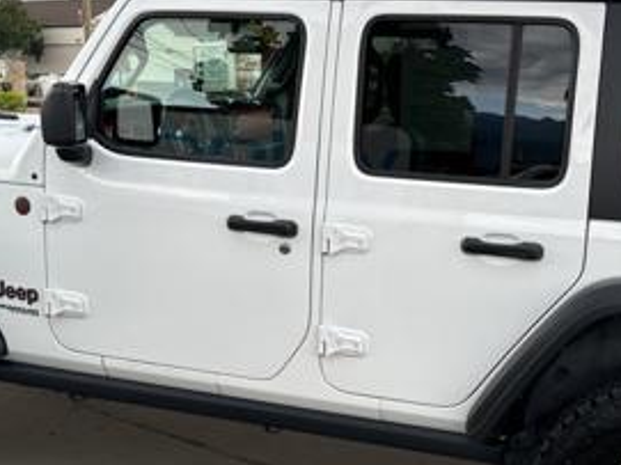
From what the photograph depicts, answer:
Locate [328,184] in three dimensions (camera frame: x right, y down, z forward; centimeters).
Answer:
(6, -14, 320)

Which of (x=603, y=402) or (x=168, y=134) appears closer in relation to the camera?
(x=603, y=402)

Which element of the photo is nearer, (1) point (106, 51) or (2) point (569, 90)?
(2) point (569, 90)

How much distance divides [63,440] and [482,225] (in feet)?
7.68

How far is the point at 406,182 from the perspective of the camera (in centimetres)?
310

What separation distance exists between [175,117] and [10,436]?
1808mm

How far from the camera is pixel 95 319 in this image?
11.9 feet

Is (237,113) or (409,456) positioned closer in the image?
(237,113)

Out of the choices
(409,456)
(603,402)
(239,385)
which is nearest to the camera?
(603,402)

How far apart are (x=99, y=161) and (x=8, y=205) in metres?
0.41

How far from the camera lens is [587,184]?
288 cm

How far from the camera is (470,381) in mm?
3056

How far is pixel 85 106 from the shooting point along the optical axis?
3.56 m

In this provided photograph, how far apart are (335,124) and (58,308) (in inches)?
47.5

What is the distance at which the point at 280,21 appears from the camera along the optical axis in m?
3.33

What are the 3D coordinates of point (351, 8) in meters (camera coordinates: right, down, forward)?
(0.13, -0.67, 3.22)

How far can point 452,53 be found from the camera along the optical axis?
10.2ft

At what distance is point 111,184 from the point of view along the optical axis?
140 inches

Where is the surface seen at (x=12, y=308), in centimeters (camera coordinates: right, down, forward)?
(-105, 27, 379)

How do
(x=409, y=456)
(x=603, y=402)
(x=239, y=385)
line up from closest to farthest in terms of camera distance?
(x=603, y=402) → (x=239, y=385) → (x=409, y=456)

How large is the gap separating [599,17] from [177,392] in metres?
1.80

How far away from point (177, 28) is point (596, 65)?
1.39 m

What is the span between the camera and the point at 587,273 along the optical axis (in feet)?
9.41
